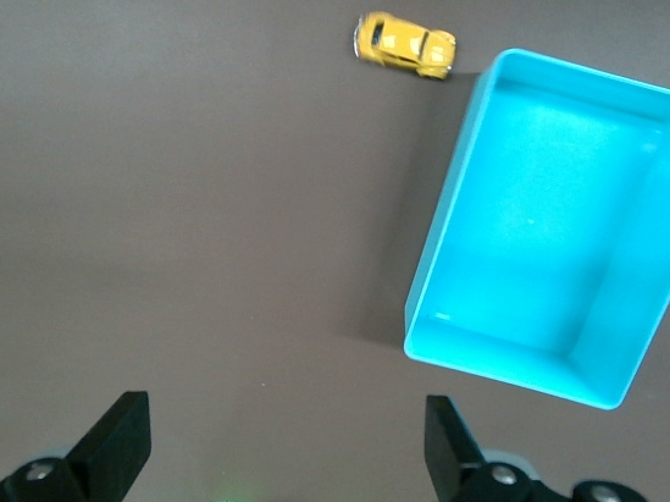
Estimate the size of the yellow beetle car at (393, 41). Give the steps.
Real size ≈ 11.2 cm
Edges: (355, 29), (453, 60)
Size in pixels = √((453 - 355)² + (60 - 29)²) = 103 px
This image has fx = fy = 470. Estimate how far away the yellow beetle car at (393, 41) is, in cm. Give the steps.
Depth = focal length × real size / size in pixels = 470 × 11.2 / 103 = 51.1 cm
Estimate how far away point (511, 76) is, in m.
0.49
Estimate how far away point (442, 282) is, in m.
0.59
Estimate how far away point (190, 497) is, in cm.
68.7
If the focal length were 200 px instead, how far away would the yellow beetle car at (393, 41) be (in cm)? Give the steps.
Depth = focal length × real size / size in pixels = 200 × 11.2 / 103 = 21.7 cm
